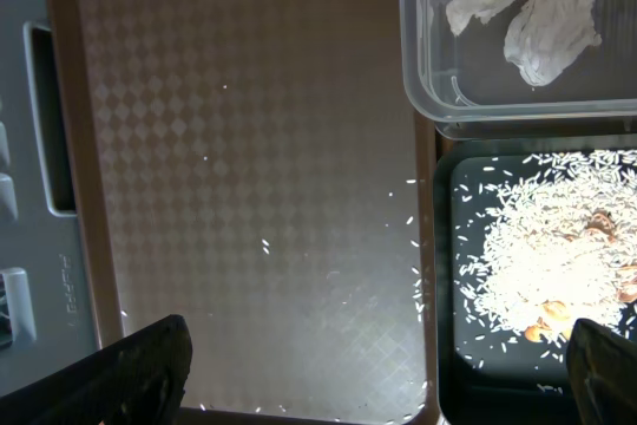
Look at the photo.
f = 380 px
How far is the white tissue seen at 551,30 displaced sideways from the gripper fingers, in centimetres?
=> right by 10.3
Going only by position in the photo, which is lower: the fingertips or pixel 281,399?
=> pixel 281,399
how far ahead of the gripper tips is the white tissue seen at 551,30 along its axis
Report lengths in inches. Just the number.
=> 6.9
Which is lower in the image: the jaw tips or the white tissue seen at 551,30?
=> the jaw tips
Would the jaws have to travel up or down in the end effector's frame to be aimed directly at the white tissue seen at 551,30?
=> up
